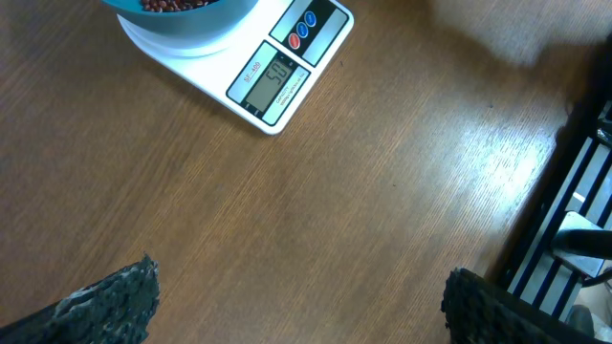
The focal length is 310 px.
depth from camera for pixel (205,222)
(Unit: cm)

29.8

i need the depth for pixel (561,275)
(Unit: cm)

29.5

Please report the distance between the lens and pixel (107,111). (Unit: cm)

30.6

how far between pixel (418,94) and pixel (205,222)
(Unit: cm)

25.4

